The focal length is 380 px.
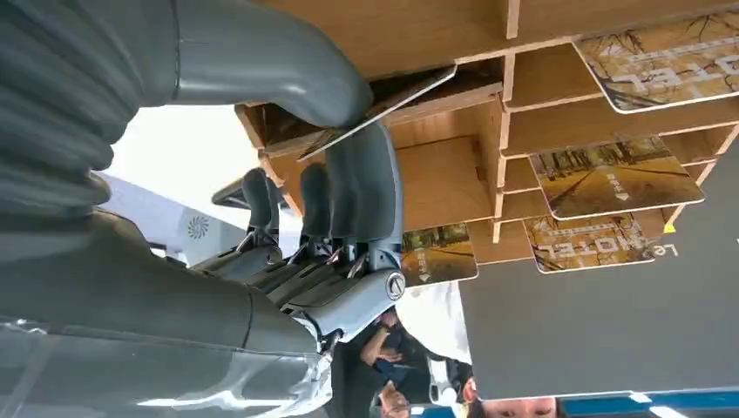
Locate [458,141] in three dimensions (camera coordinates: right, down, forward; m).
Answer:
(0.053, -0.042, 0.225)

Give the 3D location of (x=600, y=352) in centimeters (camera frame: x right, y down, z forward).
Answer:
(20.9, 12.7, 33.8)

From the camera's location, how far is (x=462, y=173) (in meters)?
0.219

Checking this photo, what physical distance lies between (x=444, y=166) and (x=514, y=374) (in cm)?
23.2

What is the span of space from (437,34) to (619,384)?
345 mm

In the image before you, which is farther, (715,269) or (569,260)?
(715,269)

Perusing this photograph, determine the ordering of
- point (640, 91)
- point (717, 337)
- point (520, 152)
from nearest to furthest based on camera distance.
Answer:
point (640, 91) < point (520, 152) < point (717, 337)

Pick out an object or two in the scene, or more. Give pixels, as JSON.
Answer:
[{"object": "card", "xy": [384, 108]}]

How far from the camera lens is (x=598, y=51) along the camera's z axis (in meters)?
0.123

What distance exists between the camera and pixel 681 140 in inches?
7.07

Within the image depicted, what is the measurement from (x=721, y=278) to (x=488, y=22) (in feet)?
1.226

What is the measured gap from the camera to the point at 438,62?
0.430 ft

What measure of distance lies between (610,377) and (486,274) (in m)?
0.136

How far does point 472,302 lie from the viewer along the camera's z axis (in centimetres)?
38.1

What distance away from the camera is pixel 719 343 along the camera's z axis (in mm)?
323

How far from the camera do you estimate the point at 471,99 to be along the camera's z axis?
146 mm

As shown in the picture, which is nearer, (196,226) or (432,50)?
(432,50)

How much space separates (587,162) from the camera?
0.529 ft
